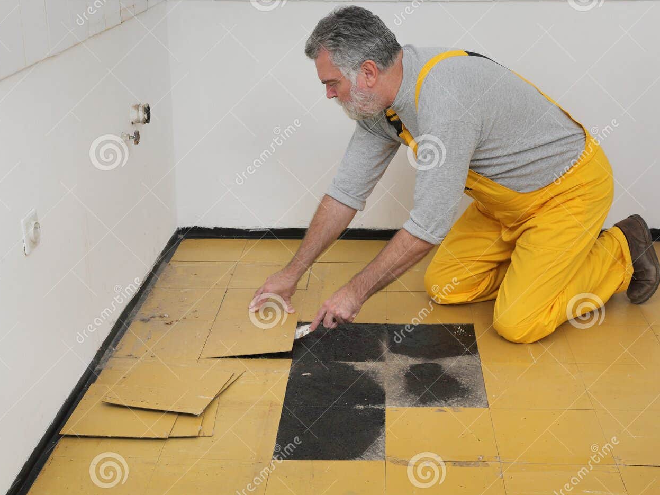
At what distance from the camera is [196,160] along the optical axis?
3.20 meters

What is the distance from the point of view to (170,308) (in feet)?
8.79

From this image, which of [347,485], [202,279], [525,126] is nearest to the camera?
[347,485]

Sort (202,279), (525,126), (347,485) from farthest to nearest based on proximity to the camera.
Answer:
(202,279), (525,126), (347,485)

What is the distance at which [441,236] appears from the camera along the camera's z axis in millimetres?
2024

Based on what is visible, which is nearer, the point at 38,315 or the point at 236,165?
the point at 38,315

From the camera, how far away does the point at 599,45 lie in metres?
2.93

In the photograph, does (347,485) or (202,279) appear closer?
(347,485)

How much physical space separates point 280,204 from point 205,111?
17.9 inches

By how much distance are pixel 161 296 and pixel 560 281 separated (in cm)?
129

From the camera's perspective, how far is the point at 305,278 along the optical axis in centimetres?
291

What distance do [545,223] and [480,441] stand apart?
760 mm

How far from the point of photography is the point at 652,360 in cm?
234

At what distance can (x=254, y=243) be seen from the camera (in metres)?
3.23

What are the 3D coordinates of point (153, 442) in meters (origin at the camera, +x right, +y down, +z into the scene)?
(-0.43, 0.47, 2.01)

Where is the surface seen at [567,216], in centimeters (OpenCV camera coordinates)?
(70, -9, 243)

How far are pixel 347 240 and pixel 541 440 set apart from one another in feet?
4.66

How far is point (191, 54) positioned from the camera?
120 inches

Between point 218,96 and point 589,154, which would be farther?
point 218,96

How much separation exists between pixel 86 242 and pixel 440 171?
99cm

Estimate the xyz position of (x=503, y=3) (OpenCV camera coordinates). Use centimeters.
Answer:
(61, -86, 290)

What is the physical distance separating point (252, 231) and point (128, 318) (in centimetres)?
81

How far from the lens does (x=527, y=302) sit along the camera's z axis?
7.92 ft
